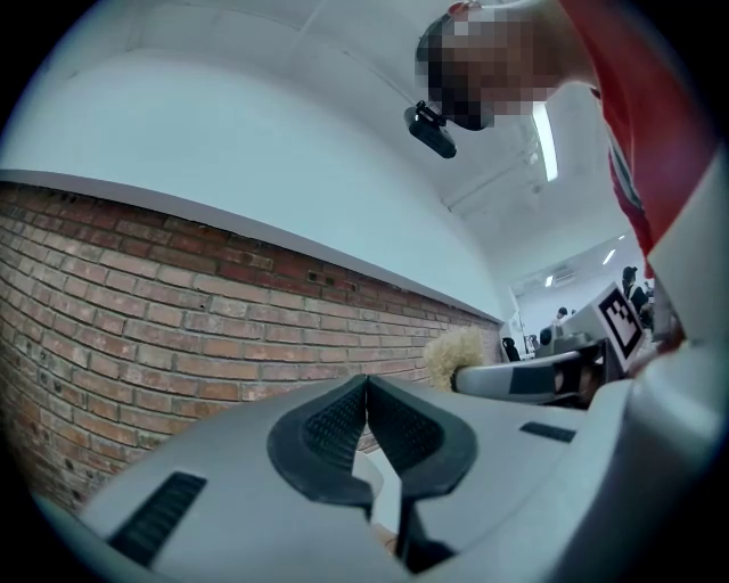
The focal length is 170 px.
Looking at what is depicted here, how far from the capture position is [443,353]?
128 millimetres

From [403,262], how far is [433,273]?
30.6 cm

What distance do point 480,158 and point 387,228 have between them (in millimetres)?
2212

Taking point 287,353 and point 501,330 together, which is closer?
point 287,353

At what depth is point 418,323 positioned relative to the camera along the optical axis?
1.026 m

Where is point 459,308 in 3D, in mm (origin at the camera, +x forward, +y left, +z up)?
(1428, -841, -145)

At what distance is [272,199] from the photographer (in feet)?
1.608

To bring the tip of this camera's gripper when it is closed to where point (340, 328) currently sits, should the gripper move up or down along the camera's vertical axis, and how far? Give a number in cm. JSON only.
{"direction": "down", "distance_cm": 9.3}

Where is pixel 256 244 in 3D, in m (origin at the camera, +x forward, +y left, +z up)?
(0.553, 0.395, 0.174)

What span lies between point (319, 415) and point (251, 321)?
53.3 cm

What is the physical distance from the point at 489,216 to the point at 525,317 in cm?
316.9

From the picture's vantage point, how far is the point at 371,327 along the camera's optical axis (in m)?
0.781

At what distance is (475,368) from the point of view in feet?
0.366

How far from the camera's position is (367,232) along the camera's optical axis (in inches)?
29.52

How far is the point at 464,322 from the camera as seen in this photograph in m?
1.541

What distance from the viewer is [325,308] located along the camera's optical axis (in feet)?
2.166

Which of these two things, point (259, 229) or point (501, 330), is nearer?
point (259, 229)

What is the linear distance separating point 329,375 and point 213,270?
52.8cm

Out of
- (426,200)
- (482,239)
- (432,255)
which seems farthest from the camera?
(482,239)

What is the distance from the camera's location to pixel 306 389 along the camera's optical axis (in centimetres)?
8.3

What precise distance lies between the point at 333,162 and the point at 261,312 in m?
0.822

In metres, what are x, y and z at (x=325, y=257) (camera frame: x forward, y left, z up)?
(0.651, 0.157, 0.132)

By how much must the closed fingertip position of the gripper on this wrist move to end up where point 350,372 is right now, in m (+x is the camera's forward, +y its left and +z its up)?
(0.524, 0.068, -0.264)

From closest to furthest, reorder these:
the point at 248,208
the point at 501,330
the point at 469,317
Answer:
the point at 248,208 → the point at 469,317 → the point at 501,330

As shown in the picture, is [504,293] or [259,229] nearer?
[259,229]

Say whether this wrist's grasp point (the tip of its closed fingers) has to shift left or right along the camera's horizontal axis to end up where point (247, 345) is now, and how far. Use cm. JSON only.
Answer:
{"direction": "left", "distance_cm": 36.0}

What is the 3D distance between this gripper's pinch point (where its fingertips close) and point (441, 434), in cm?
6.6
